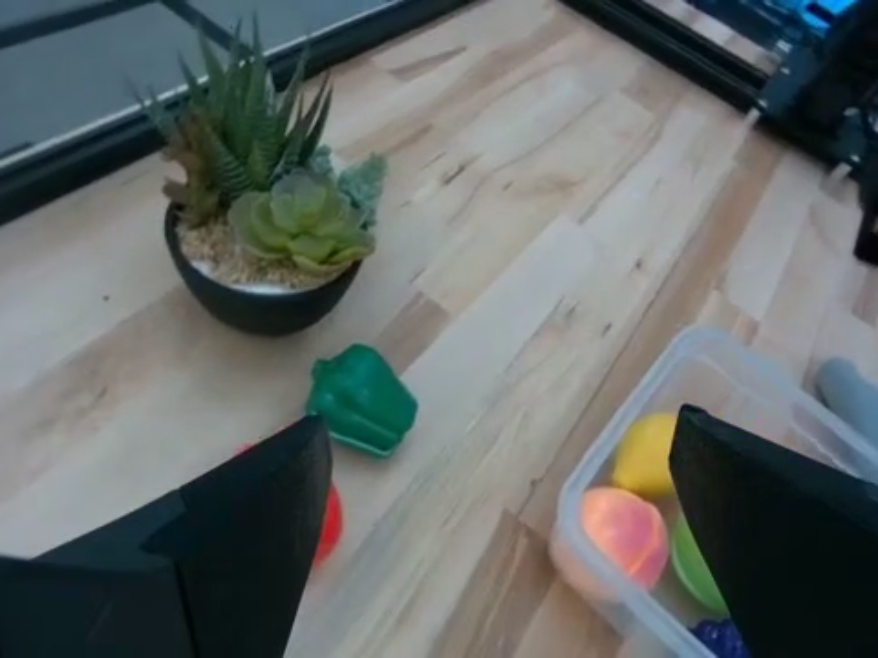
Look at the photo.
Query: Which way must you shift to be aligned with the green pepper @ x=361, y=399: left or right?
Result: left
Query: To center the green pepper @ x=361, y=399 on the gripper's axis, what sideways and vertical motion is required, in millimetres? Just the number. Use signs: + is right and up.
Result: [-50, -71]
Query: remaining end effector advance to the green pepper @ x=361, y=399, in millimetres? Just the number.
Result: 162
